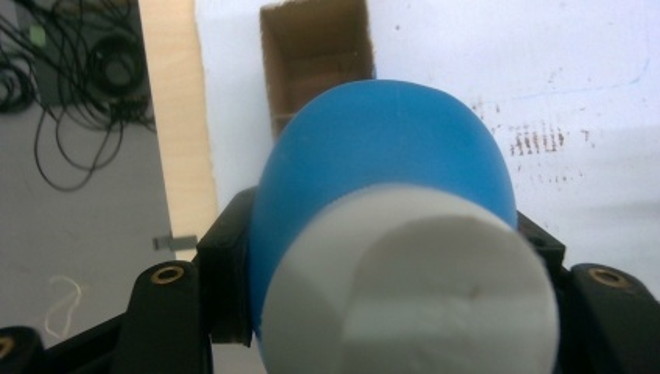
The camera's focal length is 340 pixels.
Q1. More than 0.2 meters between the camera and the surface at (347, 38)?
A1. yes

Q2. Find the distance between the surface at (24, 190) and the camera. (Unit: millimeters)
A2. I'd say 1243 millimeters.

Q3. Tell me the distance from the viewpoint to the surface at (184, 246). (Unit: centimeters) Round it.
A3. Around 52 centimeters.

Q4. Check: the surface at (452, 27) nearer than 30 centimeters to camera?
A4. no

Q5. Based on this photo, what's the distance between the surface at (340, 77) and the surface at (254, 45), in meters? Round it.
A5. Approximately 0.13 meters.

